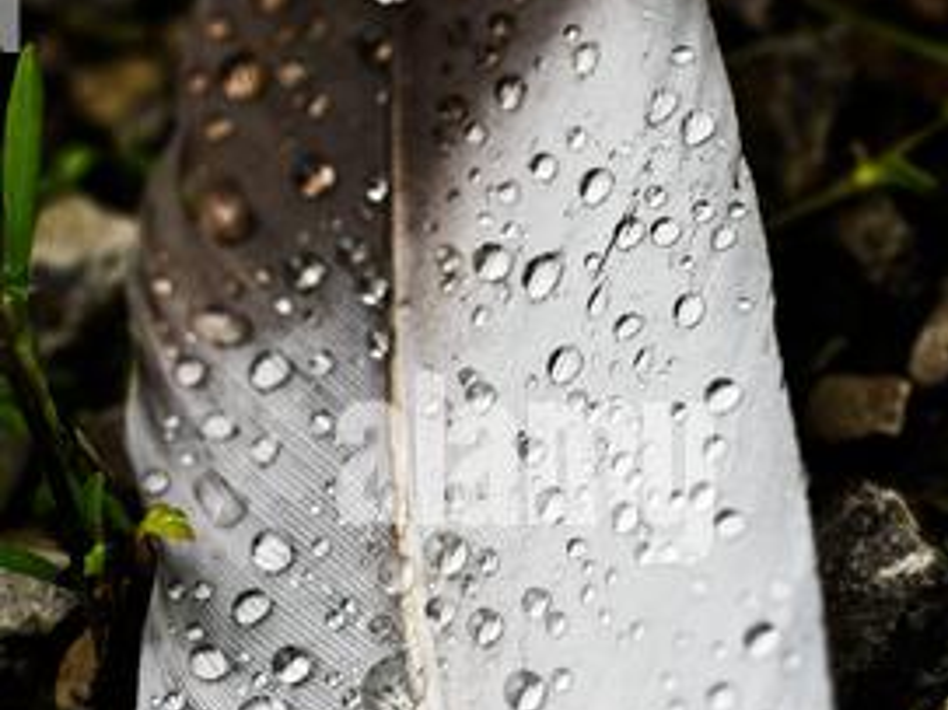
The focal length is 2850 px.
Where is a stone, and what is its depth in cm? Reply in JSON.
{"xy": [886, 599], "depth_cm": 16.3}
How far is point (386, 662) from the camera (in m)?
0.158
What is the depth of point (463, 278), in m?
0.167
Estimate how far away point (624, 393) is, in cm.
15.8
